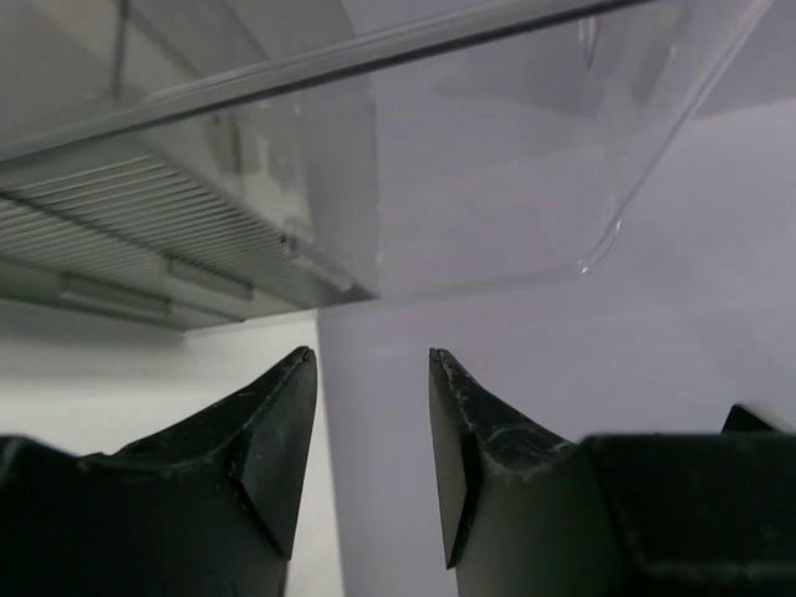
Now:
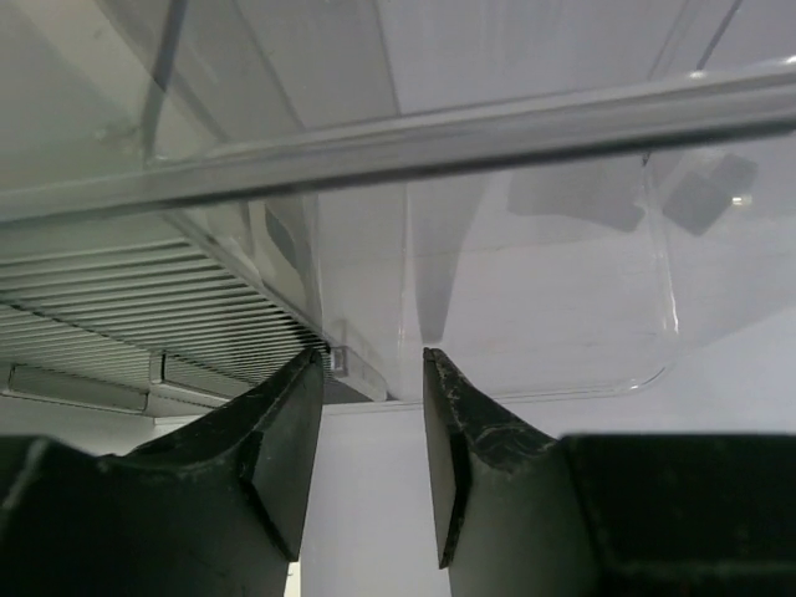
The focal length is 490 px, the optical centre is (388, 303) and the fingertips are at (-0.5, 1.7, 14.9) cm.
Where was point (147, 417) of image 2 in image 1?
[176, 330]
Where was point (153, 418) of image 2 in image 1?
[181, 331]
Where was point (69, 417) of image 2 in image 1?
[113, 329]
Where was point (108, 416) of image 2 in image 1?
[144, 328]
